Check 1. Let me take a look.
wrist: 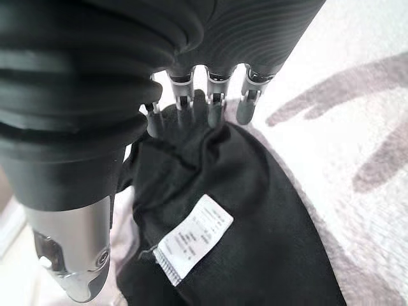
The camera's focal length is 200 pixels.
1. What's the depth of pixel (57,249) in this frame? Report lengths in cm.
7.2
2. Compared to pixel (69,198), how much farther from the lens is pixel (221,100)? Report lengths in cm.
8.4
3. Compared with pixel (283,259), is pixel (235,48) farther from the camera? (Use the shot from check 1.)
No.
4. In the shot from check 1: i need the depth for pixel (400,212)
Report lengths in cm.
10.8
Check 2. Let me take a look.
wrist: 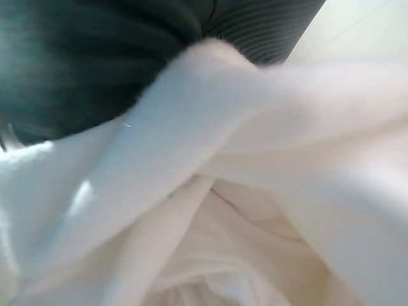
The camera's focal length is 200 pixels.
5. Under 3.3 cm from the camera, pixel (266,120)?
No.
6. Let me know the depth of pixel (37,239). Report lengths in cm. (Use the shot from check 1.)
7.0
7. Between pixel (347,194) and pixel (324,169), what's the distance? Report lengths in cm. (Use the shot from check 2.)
1.1
